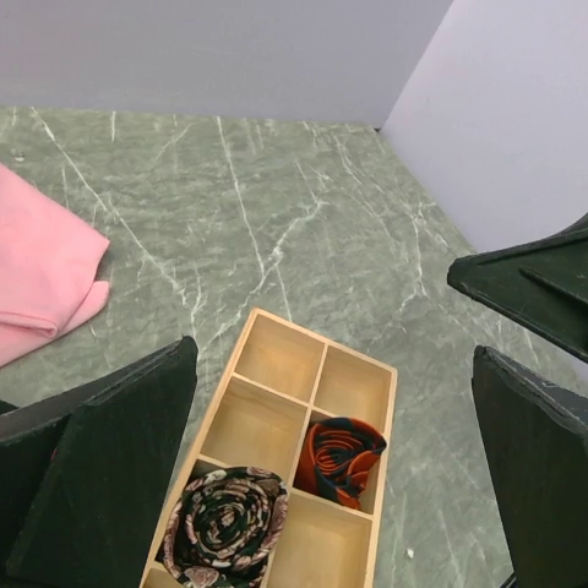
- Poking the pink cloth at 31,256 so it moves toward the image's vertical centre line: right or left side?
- left
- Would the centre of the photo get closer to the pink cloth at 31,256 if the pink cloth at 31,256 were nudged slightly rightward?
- yes
